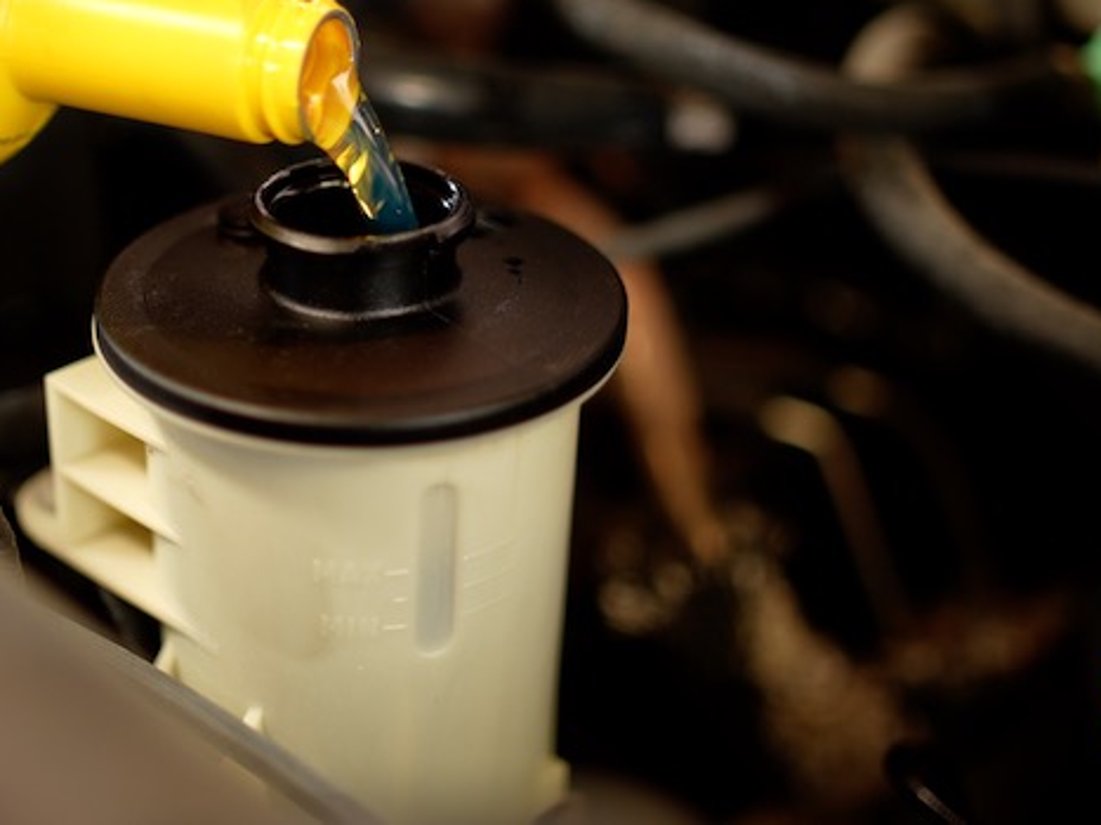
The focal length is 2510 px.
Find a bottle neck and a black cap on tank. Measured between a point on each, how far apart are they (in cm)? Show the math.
Bottle neck: at (182, 48), depth: about 41.4 cm
Black cap on tank: at (359, 314), depth: about 41.6 cm
Difference in the image plane: about 5.3 cm
Depth difference = 41.6 - 41.4 = 0.2 cm
Total distance = sqrt(difference in the image plane^2 + depth difference^2) = sqrt(5.3^2 + 0.2^2) = 5.3 cm
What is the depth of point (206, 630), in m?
0.432
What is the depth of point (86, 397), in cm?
43.7
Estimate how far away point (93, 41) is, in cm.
42.3
